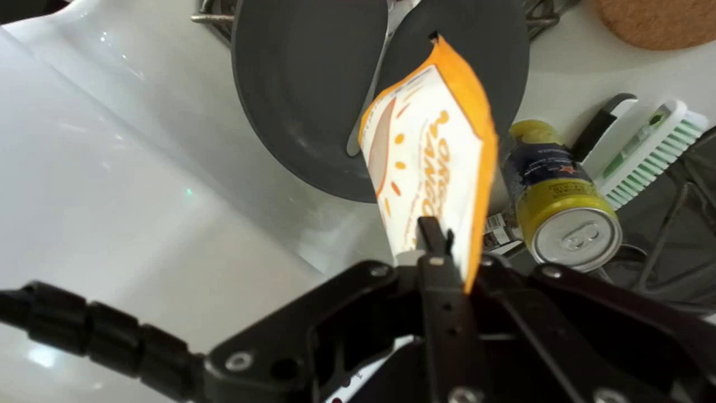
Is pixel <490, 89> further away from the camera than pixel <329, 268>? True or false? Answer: False
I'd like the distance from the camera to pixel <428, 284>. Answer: It's roughly 11.0 centimetres from the lens.
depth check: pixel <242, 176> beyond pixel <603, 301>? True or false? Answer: True
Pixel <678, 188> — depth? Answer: Looks like 38.5 centimetres.
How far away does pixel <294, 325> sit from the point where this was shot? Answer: I'd say 9.6 centimetres.
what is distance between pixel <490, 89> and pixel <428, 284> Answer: Looks like 22.0 centimetres.
